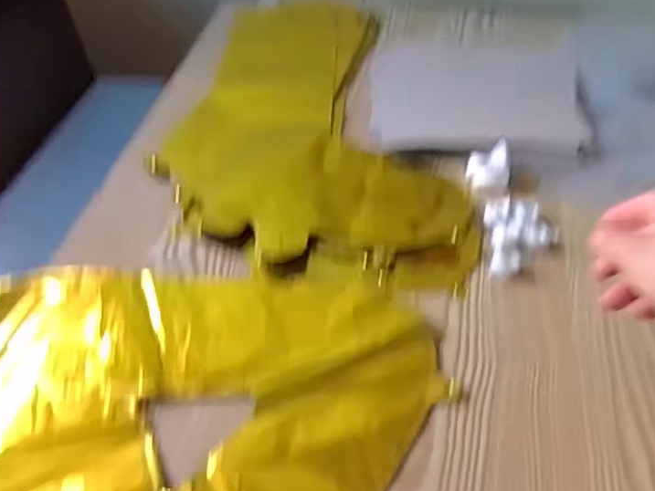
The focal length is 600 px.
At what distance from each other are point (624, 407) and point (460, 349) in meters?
0.109

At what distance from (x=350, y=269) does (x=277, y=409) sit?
13.1cm

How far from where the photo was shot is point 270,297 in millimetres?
452

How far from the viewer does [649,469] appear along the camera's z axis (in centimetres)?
33.8

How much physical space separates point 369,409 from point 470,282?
135 millimetres

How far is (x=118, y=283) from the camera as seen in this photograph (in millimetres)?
467

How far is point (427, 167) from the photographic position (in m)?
0.550

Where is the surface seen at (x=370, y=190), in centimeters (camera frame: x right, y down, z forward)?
(3.8, -4.8, 52.5)

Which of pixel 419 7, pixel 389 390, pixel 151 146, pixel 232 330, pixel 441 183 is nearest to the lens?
pixel 389 390

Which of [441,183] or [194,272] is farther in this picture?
[441,183]

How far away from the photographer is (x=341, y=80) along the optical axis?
664 mm

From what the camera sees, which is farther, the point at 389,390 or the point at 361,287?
the point at 361,287

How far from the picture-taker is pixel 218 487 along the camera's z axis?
1.129ft

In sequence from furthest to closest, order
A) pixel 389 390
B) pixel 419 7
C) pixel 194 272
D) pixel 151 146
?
pixel 419 7 → pixel 151 146 → pixel 194 272 → pixel 389 390

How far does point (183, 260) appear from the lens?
486mm

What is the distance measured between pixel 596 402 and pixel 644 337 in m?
0.069

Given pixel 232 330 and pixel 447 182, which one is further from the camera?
pixel 447 182

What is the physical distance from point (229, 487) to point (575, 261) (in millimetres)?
304

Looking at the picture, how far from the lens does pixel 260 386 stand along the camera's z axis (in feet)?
1.299

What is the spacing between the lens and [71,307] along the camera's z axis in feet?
1.482

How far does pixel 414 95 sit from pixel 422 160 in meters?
0.097

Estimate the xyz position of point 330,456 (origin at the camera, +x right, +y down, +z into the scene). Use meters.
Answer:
(0.002, 0.127, 0.355)

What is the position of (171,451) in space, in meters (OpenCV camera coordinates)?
(-0.094, 0.125, 0.365)
